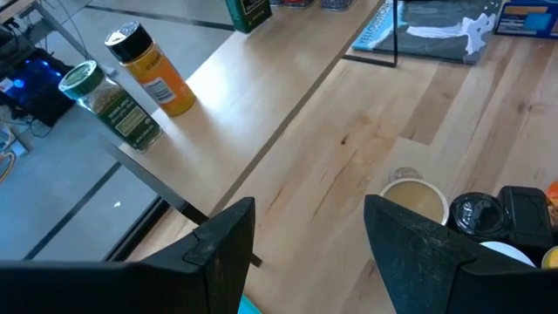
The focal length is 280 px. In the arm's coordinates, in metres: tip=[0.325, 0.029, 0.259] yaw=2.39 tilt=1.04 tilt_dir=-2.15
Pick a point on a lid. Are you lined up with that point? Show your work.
Lid: at (128, 40)
Going straight down, the gripper lands: below the picture
Offset right in the picture ≈ -0.183 m
Offset up in the picture ≈ 0.231 m
Picture right, in the arm's axes = (cos(yaw), sin(yaw)) = (cos(2.39), sin(2.39)) = (-0.731, 0.683)
Picture up, in the arm's axes = (-sin(yaw), cos(yaw)) = (-0.683, -0.731)
Move = offset right * picture right + offset up * picture up = -0.183 * (-0.731, 0.683) + 0.231 * (-0.683, -0.731) = (-0.024, -0.294) m
New position = tip + move = (0.325, 0.029) + (-0.024, -0.294) = (0.301, -0.265) m
Distance to move = sqrt((-0.024)^2 + (-0.294)^2) = 0.295 m
Lined up (within 0.02 m)? 0.295 >= 0.02, so no
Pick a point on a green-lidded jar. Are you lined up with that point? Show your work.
Green-lidded jar: at (85, 85)
Going straight down, the gripper lands: below the picture
Offset right in the picture ≈ -0.221 m
Offset up in the picture ≈ 0.179 m
Picture right, in the arm's axes = (cos(yaw), sin(yaw)) = (cos(2.39), sin(2.39)) = (-0.731, 0.683)
Picture up, in the arm's axes = (-sin(yaw), cos(yaw)) = (-0.683, -0.731)
Move = offset right * picture right + offset up * picture up = -0.221 * (-0.731, 0.683) + 0.179 * (-0.683, -0.731) = (0.039, -0.282) m
New position = tip + move = (0.325, 0.029) + (0.039, -0.282) = (0.364, -0.253) m
Distance to move = sqrt(0.039^2 + (-0.282)^2) = 0.285 m
Lined up (within 0.02 m)? 0.285 >= 0.02, so no
